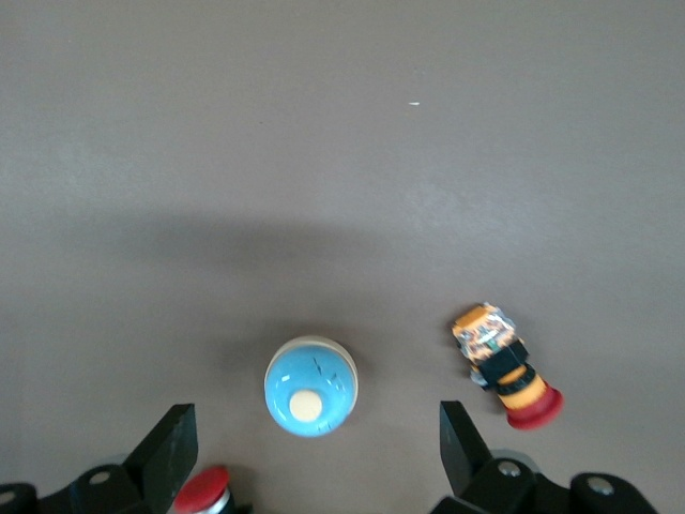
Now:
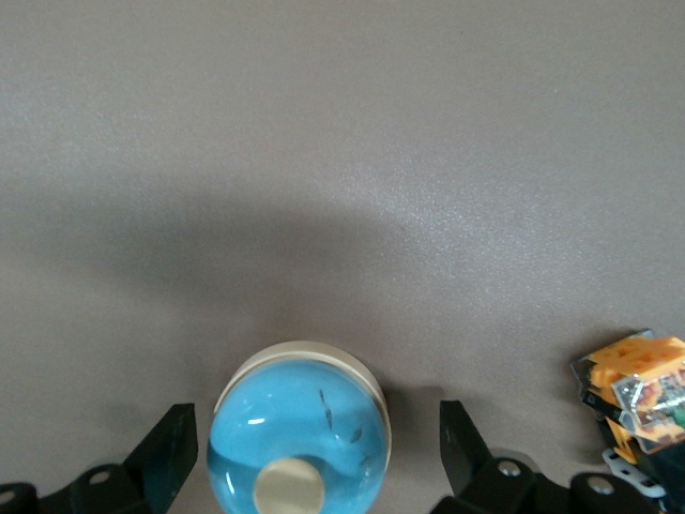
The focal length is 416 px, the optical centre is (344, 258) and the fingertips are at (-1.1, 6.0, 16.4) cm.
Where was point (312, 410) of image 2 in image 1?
[311, 369]
